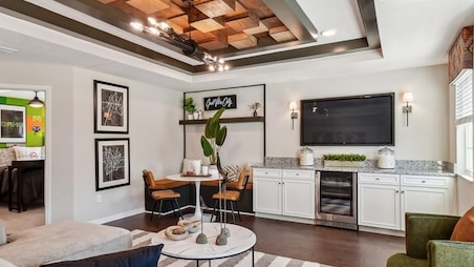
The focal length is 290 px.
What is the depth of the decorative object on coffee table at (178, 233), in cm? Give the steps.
Endpoints: (164, 234), (188, 232)
Actual size ~ 21.0 cm
Size in pixels = sqrt((188 - 164)**2 + (234 - 232)**2) = 24 px
Distance = focal length * actual size / size in pixels = 290 * 21.0 / 24 = 253.8 cm
